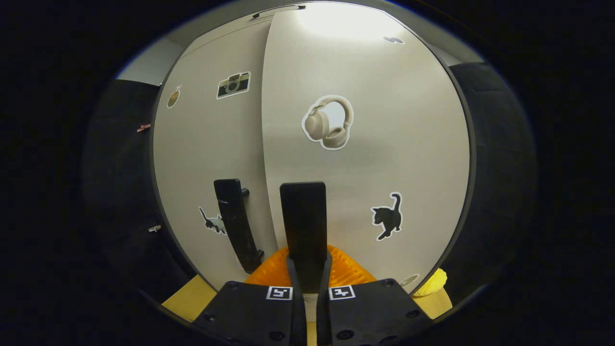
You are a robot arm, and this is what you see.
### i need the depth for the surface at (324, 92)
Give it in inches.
4.5

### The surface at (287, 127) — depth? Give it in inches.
4.8

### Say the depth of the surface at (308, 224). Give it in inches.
3.8

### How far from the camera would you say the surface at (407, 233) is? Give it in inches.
5.2

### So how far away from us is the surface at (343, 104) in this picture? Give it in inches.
4.5

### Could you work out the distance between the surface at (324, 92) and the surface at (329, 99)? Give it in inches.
0.4

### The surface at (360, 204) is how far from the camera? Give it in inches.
5.1

